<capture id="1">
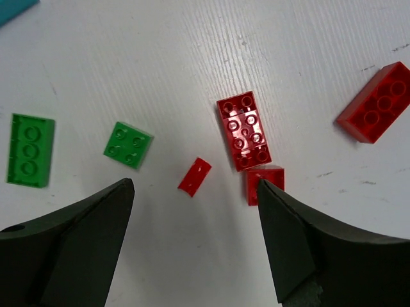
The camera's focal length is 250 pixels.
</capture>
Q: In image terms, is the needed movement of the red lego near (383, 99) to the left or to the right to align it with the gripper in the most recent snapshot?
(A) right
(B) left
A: (B)
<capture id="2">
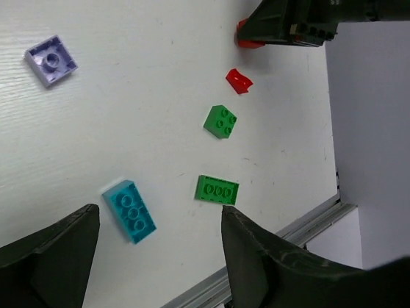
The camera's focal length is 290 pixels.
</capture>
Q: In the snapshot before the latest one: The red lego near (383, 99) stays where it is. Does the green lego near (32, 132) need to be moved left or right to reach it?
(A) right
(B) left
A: (A)
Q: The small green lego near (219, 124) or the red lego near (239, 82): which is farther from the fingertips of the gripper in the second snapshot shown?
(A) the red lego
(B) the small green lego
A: (A)
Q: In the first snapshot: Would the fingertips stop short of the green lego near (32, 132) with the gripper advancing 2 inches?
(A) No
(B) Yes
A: (B)
